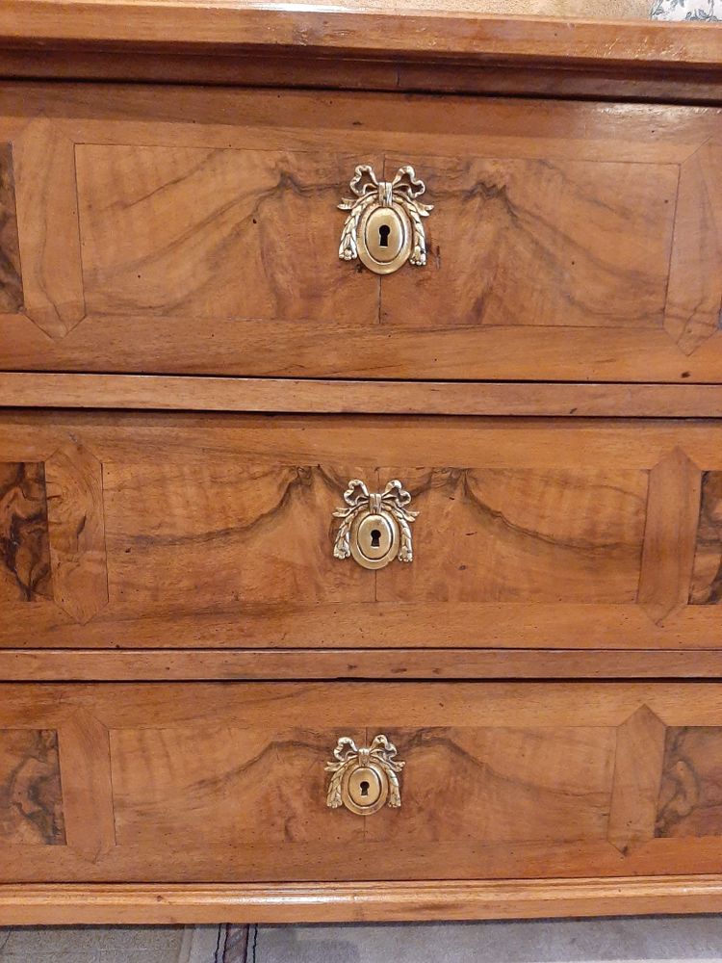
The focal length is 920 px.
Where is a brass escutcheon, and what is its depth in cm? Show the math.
Position in the image: (384, 221)
Endpoints: (381, 273), (399, 168)
Size in the image = sqrt((399 - 381)^2 + (273 - 168)^2) = 107 px
Real size: about 7.4 cm
Distance = focal length * real size / size in the image = 920 * 7.4 / 107 = 63.6 cm
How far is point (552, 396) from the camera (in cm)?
66.3
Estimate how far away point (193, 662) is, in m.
0.697
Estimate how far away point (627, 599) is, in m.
0.702
